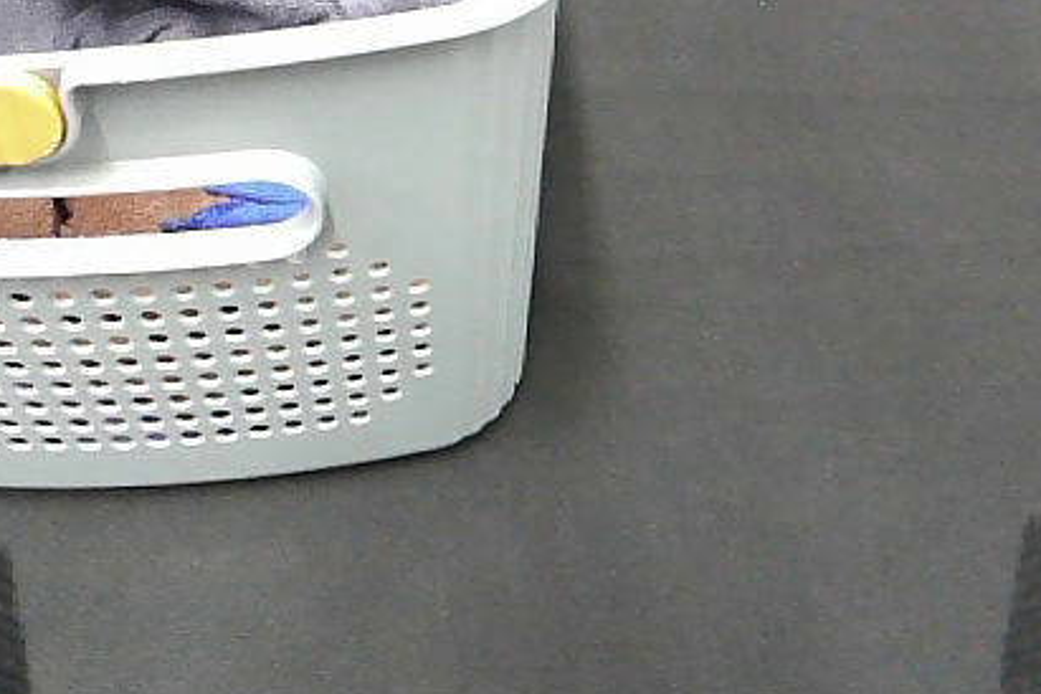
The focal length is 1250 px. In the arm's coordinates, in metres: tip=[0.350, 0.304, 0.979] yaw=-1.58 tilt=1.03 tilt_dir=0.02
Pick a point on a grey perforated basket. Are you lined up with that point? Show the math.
Grey perforated basket: pixel (211, 340)
Going straight down, the gripper lands: below the picture
Error right in the picture ≈ -0.083 m
Error up in the picture ≈ 0.150 m
Picture right, in the arm's axes = (cos(yaw), sin(yaw)) = (cos(-1.58), sin(-1.58)) = (-0.009, -1.000)
Picture up, in the arm's axes = (-sin(yaw), cos(yaw)) = (1.000, -0.009)
Move = error right · picture right + error up · picture up = -0.083 · (-0.009, -1.000) + 0.150 · (1.000, -0.009) = (0.151, 0.082) m
Goal = tip + move = (0.350, 0.304) + (0.151, 0.082) = (0.501, 0.386) m
Distance to move = √(0.151² + 0.082²) = 0.172 m
Lined up (within 0.02 m)? 0.172 ≥ 0.02, so no
